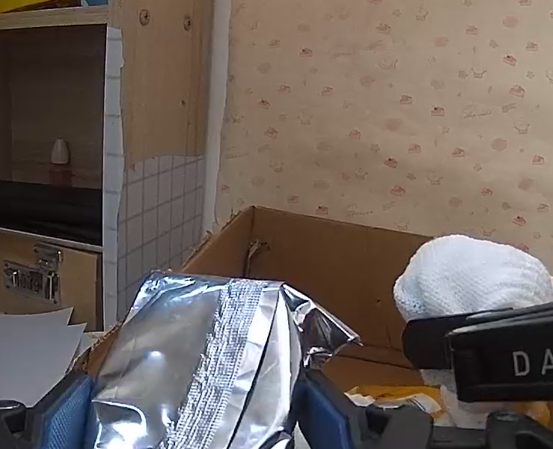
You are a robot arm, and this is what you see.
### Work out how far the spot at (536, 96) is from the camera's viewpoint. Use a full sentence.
Seen from the camera, the spot at (536, 96) lies at a depth of 37.5 cm.

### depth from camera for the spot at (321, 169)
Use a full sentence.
The depth of the spot at (321, 169) is 44.2 cm.

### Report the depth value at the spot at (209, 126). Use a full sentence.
The range from the camera to the spot at (209, 126) is 46.2 cm.

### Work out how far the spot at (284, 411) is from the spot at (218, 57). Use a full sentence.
The Euclidean distance from the spot at (284, 411) to the spot at (218, 57) measures 36.7 cm.

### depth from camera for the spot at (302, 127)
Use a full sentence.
The distance between the lens and the spot at (302, 127) is 43.7 cm.

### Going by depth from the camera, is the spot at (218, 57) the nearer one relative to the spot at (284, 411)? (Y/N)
N.

